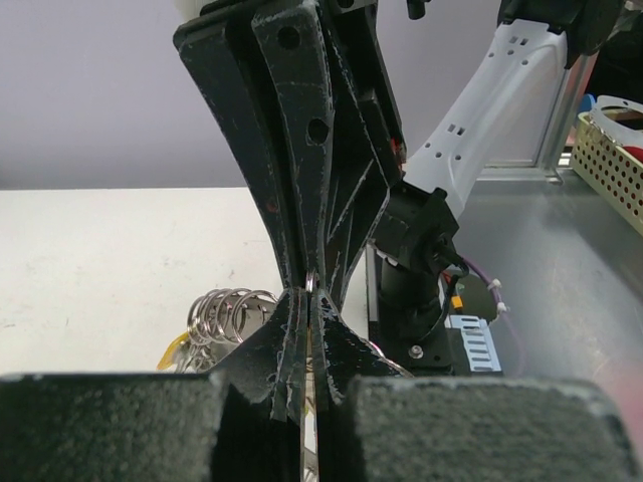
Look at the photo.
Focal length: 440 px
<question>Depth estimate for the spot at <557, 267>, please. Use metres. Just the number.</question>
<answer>0.536</answer>
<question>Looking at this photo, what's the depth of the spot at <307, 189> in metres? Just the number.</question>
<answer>0.167</answer>
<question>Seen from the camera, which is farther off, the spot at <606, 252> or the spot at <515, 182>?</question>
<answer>spot at <515, 182></answer>
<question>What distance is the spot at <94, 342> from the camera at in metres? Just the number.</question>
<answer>0.464</answer>
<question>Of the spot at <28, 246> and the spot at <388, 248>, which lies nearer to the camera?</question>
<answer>spot at <388, 248></answer>
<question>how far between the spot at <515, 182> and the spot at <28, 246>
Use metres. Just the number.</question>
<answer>0.722</answer>
